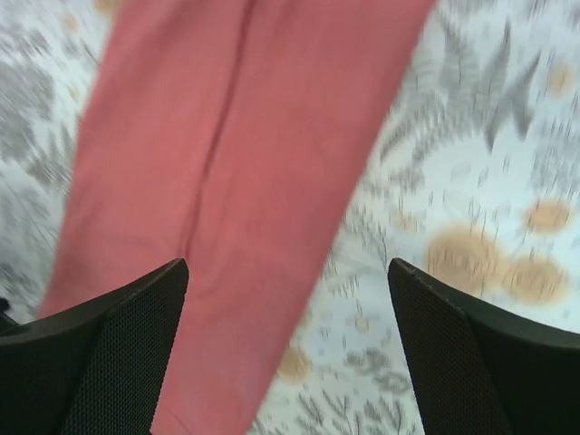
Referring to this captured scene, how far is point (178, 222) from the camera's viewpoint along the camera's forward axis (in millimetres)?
296

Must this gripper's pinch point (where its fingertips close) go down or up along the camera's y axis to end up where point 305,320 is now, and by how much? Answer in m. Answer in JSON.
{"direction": "down", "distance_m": 0.053}

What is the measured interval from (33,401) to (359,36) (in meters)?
0.260

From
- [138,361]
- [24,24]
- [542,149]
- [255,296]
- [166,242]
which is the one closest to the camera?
[138,361]

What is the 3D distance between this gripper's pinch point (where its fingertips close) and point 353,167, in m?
0.123

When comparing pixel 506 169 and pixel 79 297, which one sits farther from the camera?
pixel 79 297

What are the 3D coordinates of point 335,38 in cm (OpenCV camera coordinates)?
(3.2, -13.0, 25.1)

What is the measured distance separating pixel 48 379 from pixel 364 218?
20.7cm

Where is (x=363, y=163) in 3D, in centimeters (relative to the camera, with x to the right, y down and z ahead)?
(5.1, -4.0, 24.6)

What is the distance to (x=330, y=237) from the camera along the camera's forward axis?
254 mm

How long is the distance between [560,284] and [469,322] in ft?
0.567

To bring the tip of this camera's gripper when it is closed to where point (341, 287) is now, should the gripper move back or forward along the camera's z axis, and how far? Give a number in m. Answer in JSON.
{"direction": "forward", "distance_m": 0.103}

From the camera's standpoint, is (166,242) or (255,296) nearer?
(255,296)

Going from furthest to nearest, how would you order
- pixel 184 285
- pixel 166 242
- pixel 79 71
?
pixel 79 71 → pixel 166 242 → pixel 184 285

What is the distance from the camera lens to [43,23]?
13.59 inches

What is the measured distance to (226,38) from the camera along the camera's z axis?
10.99 inches

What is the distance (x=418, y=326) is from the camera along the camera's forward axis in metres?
0.115

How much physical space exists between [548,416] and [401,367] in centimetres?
19.3

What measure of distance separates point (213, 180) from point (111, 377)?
0.690 feet

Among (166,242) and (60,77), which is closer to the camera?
(166,242)

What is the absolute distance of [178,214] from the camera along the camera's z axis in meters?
0.296

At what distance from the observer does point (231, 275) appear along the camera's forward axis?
28.1cm

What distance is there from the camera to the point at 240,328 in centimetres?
27.8

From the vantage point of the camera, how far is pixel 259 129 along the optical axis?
271mm

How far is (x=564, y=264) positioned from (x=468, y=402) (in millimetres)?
175

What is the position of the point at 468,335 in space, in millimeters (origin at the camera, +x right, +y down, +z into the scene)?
(42, 27, 83)

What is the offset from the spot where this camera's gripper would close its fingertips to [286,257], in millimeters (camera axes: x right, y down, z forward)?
(-1, 8, 116)
